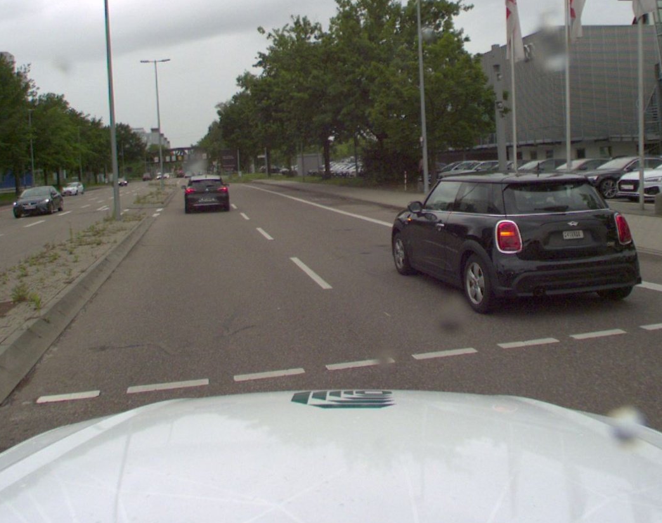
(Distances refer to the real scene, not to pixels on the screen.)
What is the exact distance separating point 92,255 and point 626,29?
49049mm

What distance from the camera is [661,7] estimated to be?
13386 mm

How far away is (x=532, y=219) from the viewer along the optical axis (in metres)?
5.68

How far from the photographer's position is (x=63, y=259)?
414 inches

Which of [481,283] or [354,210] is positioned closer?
[481,283]

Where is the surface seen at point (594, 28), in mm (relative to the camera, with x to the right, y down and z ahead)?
(21580, -18768, 47902)

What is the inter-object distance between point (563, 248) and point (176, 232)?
41.6 ft

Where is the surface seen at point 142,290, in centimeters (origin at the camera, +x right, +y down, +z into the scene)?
(-255, 36, 850)

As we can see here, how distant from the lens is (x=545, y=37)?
48.5m

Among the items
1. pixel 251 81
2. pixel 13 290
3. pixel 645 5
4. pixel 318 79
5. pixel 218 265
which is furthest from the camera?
pixel 251 81

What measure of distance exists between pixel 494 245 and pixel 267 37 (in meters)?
32.5

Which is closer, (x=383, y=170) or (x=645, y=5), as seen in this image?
(x=645, y=5)

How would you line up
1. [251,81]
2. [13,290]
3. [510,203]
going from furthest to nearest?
1. [251,81]
2. [13,290]
3. [510,203]

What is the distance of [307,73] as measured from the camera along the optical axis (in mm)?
34692

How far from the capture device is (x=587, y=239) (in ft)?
18.4

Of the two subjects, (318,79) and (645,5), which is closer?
(645,5)

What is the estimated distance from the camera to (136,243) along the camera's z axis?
46.2 ft

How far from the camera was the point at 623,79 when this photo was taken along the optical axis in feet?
161

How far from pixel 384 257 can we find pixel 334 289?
3.04 meters

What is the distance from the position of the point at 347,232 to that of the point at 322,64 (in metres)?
22.7

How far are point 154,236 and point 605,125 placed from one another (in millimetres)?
42737

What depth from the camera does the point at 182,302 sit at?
7.57 meters

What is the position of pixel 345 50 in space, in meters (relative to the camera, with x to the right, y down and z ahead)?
(0.85, -12.03, 34.18)
